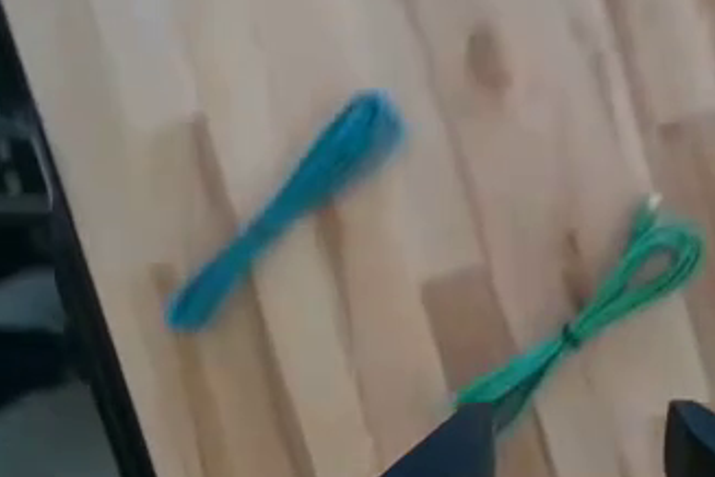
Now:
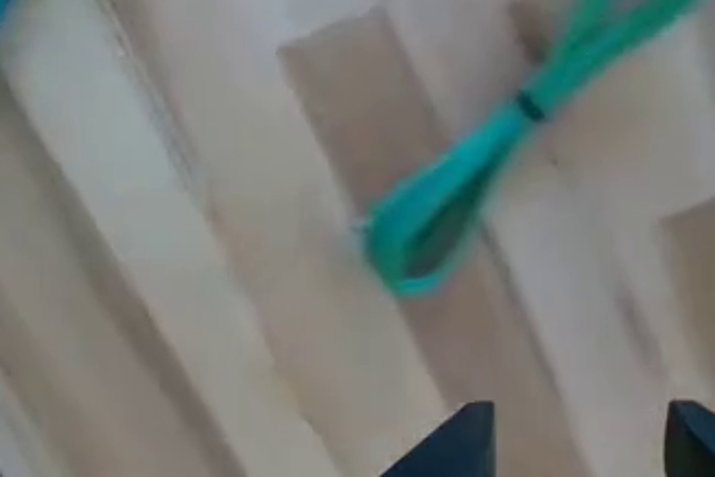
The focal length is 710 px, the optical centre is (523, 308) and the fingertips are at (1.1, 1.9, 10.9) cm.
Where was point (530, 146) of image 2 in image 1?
[568, 364]
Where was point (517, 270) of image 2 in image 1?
[552, 446]
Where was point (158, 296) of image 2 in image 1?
[312, 429]
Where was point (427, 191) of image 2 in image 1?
[498, 381]
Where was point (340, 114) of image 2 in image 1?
[449, 328]
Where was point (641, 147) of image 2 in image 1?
[644, 372]
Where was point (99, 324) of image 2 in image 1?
[270, 443]
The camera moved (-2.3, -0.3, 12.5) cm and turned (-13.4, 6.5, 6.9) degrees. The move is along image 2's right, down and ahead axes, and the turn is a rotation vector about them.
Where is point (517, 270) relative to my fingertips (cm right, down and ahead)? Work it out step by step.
In image 1: (552, 446)
Lens distortion: small
With the camera's turn undone = (552, 446) rotated by (13.4, -6.5, -6.9) degrees = (478, 279)
Disparity in x = 478 - 517 = -39 px
Pixels from centre = 478 - 523 = -45 px
Depth = (focal length * move right - pixels from centre * move ahead) / disparity = (710 * (-2.3) - (-45) * 12.5) / (-39) = (-1633 - (-562.5)) / (-39) = -1070.5 / (-39) = 27.4 cm
Right of the camera = (x - centre x) * depth / focal length = (517 - 523) * 27.4 / 710 = -0.2 cm
Down from the camera = (y - centre y) * depth / focal length = (270 - 308) * 27.4 / 710 = -1.5 cm
From the fingertips = (right, down, depth) - fingertips = (-0.2, -1.5, 27.4) - (1.1, 1.9, 10.9) = (-1.3, -3.4, 16.5) cm
Would the fingertips close on that exact spot? no
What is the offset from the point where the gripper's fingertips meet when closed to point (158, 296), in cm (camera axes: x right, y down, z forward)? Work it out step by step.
In image 1: (312, 429)
Lens distortion: small
With the camera's turn undone = (312, 429) rotated by (13.4, -6.5, -6.9) degrees = (232, 293)
Disparity in x = 232 - 158 = 74 px
Pixels from centre = 232 - 523 = -291 px
Depth = (focal length * move right - pixels from centre * move ahead) / disparity = (710 * (-2.3) - (-291) * 12.5) / 74 = (-1633 - (-3637.5)) / 74 = 2004.5 / 74 = 27.1 cm
Right of the camera = (x - centre x) * depth / focal length = (158 - 523) * 27.1 / 710 = -13.9 cm
Down from the camera = (y - centre y) * depth / focal length = (296 - 308) * 27.1 / 710 = -0.5 cm
From the fingertips = (right, down, depth) - fingertips = (-13.9, -0.5, 27.1) - (1.1, 1.9, 10.9) = (-15.0, -2.4, 16.2) cm
Would the fingertips close on that exact spot? no
